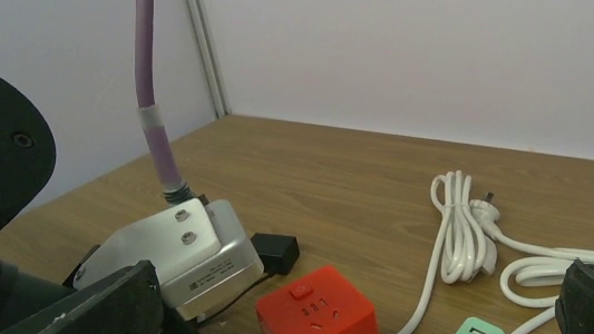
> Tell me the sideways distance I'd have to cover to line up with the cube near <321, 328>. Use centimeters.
The side offset from the fingertips to the cube near <321, 328> works out to 2.2 centimeters to the left.
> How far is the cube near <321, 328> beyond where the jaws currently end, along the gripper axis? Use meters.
Along where the gripper points, the separation between its tips and the cube near <321, 328> is 0.109 meters.
